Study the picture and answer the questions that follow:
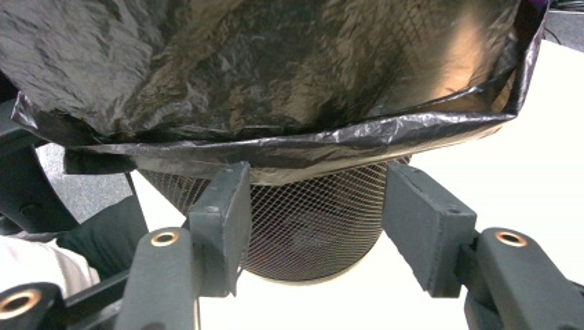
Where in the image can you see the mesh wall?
(310,241)

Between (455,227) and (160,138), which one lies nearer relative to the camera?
(455,227)

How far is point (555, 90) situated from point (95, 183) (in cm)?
143.1

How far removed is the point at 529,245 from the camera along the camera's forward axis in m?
0.061

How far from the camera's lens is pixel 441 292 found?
0.247 feet

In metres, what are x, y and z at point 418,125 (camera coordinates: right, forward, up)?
(0.058, 0.137, 0.018)

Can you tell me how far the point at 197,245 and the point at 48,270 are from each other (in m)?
0.319

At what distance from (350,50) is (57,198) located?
570 millimetres

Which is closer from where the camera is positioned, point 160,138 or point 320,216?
point 160,138

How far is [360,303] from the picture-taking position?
259 mm

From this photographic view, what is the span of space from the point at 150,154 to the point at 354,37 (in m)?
0.104

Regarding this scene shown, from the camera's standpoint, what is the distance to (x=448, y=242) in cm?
7.1

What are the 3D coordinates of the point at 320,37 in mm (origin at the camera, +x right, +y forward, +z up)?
(11, 111, 47)

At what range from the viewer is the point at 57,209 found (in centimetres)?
49.2

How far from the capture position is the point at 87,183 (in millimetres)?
1230

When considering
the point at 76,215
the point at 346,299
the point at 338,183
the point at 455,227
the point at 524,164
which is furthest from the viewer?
the point at 76,215

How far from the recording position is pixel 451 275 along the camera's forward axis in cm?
7.4

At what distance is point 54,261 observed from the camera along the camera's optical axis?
30.7 centimetres
